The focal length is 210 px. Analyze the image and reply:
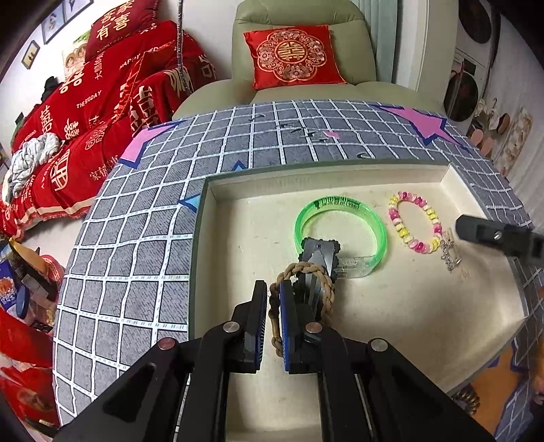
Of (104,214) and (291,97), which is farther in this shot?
(291,97)

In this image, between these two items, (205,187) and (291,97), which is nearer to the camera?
(205,187)

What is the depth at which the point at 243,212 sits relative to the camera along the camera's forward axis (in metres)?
0.196

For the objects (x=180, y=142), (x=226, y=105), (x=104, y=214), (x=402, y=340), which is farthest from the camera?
(x=226, y=105)

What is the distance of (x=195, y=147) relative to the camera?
0.278m

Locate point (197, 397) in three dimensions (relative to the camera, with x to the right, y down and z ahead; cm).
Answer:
(-2.1, 4.4, 4.0)

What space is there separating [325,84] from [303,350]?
0.957m

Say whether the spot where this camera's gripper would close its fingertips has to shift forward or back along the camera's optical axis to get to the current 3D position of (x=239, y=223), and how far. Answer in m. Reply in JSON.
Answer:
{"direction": "forward", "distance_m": 0.058}

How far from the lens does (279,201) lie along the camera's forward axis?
200 millimetres

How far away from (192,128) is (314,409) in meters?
0.419

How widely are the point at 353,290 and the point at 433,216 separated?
12.4cm

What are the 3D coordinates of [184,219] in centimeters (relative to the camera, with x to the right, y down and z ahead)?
(-9.2, -1.3, 20.0)

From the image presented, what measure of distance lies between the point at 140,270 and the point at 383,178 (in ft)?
0.869

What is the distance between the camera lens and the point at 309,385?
110 millimetres

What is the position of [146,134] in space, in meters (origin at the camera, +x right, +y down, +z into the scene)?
(-0.272, -0.207, 0.348)

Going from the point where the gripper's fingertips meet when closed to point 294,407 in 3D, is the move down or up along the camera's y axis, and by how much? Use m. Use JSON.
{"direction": "down", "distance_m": 0.080}

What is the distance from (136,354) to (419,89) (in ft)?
4.641

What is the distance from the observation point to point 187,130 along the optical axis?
325mm

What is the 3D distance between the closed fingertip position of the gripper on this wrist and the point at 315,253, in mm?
36

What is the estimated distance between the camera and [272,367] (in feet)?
0.391

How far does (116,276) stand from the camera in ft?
0.543

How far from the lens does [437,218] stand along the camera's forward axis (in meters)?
0.169

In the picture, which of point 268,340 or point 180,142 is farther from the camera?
point 180,142

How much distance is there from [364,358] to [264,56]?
1.032 m

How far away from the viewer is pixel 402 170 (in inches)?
7.56

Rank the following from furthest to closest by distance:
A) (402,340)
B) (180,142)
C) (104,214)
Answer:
(180,142), (104,214), (402,340)

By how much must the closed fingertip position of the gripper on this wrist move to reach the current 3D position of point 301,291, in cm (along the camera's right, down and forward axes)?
(1.8, 0.3, 0.2)
